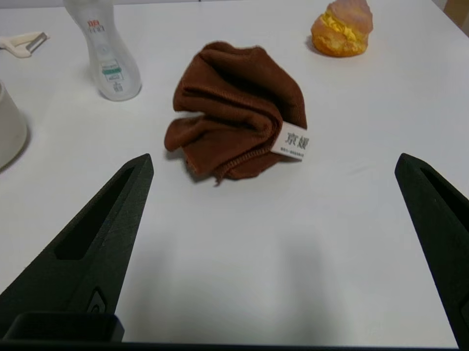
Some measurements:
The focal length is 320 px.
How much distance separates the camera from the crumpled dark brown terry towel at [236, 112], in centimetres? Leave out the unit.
24.9
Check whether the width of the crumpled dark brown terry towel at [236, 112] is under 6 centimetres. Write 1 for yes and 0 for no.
0
